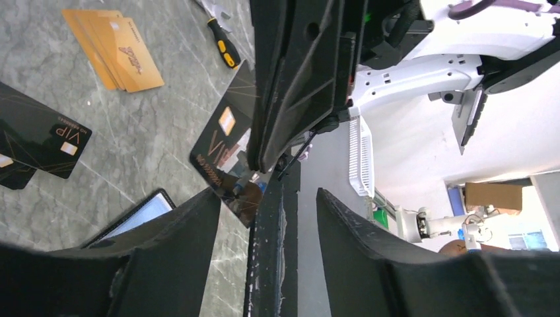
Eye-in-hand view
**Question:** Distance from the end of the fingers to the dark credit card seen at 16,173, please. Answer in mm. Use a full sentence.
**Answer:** From the fingertips, the distance to the dark credit card seen at 16,173 comes to 211 millimetres.

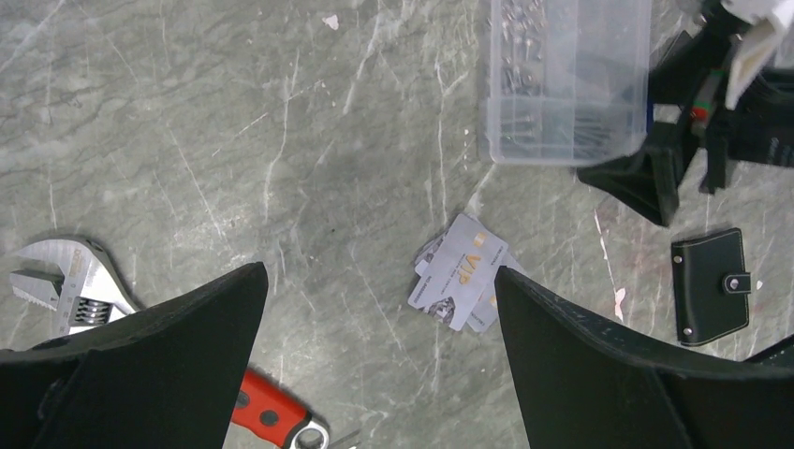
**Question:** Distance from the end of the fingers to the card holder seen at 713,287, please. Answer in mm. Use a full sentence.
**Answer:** From the fingertips, the distance to the card holder seen at 713,287 comes to 406 millimetres.

